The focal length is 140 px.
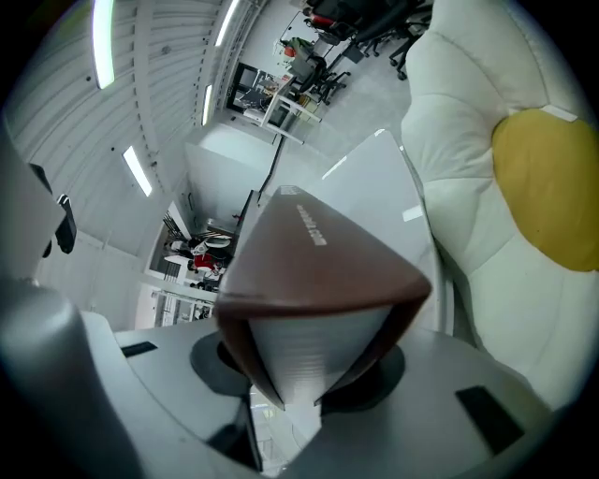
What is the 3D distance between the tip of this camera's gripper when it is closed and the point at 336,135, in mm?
1672

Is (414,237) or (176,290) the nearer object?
(414,237)

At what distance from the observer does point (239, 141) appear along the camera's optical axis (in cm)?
363.0

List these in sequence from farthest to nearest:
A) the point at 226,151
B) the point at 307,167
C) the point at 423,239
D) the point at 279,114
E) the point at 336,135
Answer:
the point at 279,114, the point at 226,151, the point at 307,167, the point at 336,135, the point at 423,239

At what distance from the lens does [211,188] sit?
4.344 meters

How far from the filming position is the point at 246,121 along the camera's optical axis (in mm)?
3859

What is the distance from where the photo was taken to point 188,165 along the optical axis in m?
3.435

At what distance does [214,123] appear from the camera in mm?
3287

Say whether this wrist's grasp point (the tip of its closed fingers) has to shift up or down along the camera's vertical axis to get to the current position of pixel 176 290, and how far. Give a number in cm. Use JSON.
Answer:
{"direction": "down", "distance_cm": 115.1}

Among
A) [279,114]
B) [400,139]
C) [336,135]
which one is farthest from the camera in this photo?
[279,114]

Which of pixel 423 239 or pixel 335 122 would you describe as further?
pixel 335 122

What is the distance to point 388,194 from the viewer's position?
177 millimetres

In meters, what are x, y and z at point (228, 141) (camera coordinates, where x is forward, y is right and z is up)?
(3.465, -2.064, 2.947)

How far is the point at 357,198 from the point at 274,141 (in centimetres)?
533.0

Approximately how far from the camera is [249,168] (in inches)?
149.26

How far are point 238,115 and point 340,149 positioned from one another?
4.948 meters

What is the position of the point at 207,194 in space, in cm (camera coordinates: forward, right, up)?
(457.6, -335.5, 173.0)

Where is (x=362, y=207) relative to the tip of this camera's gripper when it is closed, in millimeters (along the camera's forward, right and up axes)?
(103, 108, 106)

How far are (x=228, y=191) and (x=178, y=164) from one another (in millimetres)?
1845

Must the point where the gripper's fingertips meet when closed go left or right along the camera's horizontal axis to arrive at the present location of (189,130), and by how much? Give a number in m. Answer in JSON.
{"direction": "left", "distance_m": 2.986}

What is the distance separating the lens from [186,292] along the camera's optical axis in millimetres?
2848

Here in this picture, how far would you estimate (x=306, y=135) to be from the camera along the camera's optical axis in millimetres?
2122

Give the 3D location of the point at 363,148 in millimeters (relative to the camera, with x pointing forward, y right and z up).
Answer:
(218, 118, 168)

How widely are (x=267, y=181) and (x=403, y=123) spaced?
449.1 centimetres

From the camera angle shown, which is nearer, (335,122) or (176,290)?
(335,122)

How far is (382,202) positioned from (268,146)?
5106 mm

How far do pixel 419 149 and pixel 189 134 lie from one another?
5061 mm
